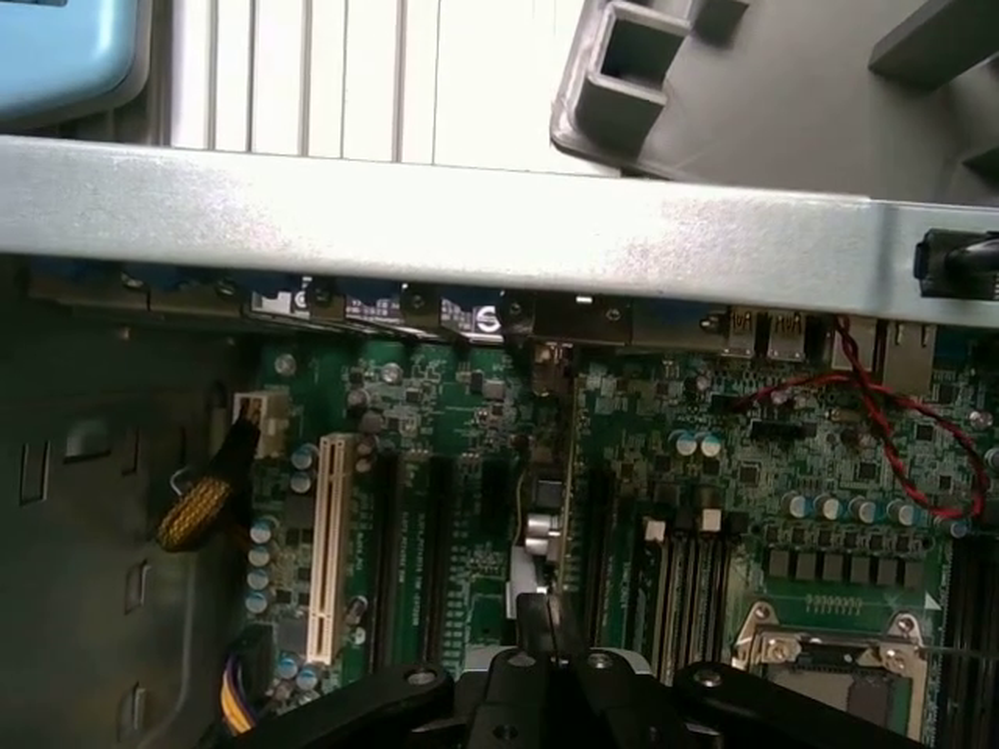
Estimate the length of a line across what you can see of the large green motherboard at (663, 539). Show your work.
Real span ≈ 26.8 cm
Edges: (267, 520), (951, 554)
Span in pixels = √((951 − 267)² + (554 − 520)²) = 685 px
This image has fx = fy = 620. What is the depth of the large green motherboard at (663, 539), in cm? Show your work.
Distance from the camera = focal length × real span / span in pixels = 620 × 26.8 / 685 = 24.3 cm
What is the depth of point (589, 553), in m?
0.238
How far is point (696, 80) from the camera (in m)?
0.246
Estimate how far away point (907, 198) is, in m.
0.243
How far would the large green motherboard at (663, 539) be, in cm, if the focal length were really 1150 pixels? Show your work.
Distance from the camera = focal length × real span / span in pixels = 1150 × 26.8 / 685 = 45.0 cm
